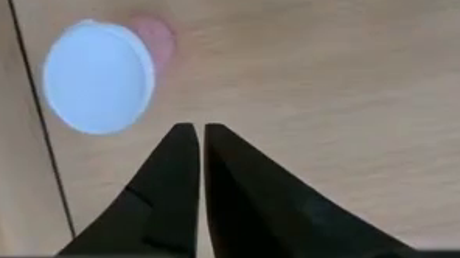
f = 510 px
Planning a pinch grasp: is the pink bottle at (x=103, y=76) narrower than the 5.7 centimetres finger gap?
Yes
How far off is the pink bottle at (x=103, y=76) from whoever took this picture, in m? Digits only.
0.121
